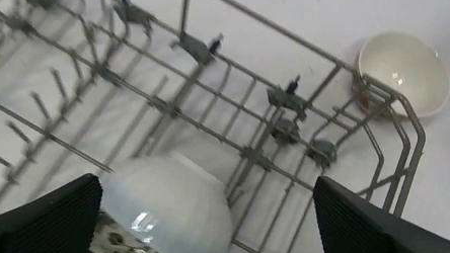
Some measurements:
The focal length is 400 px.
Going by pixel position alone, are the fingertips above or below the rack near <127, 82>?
below

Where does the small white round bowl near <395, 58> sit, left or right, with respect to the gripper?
right

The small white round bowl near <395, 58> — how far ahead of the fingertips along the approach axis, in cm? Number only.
32.1

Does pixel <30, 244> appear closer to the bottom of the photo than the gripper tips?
yes

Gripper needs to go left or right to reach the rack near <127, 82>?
left

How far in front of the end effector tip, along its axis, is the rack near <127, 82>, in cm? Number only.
24.2

